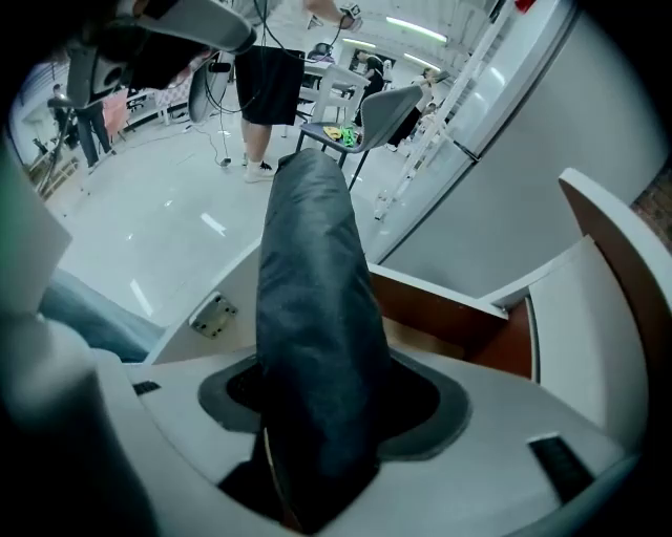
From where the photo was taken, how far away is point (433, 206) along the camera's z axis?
41.3 centimetres

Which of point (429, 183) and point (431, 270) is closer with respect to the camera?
point (429, 183)

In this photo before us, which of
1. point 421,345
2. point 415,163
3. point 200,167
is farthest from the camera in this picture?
point 200,167

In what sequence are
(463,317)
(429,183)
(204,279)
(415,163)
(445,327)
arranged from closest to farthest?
1. (463,317)
2. (445,327)
3. (429,183)
4. (204,279)
5. (415,163)

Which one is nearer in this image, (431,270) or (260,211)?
(431,270)

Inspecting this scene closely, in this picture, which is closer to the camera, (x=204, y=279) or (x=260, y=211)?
(x=204, y=279)

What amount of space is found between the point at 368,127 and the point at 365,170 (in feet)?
3.489

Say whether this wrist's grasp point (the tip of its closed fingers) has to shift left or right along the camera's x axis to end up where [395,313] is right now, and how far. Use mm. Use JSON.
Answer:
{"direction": "right", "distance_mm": 99}

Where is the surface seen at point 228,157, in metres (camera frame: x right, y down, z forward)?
(-0.899, -0.932, 1.053)

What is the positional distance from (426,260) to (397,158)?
2.203 m

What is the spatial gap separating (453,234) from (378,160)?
1.804m

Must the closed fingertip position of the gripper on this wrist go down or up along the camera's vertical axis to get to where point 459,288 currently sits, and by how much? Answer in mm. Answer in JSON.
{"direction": "down", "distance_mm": 44}

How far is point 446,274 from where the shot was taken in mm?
565

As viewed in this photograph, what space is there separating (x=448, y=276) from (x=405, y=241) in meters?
0.246

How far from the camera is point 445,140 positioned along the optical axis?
0.401 metres

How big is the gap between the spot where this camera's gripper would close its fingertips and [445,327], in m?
0.182

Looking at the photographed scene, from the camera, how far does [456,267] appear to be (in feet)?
1.716

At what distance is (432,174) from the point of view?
413mm

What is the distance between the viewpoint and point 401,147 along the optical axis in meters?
2.279

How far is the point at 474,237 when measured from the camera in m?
0.407

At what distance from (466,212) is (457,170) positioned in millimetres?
129

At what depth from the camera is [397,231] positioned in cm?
54.3

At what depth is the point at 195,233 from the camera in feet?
2.307

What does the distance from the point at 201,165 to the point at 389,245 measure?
1.566 meters

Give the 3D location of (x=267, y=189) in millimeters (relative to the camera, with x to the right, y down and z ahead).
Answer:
(-449, -524, 967)

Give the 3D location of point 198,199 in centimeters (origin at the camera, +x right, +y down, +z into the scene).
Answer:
(-87.1, -43.4, 80.1)

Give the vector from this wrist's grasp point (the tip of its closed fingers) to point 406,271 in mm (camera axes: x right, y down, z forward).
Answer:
(326, -34, 551)
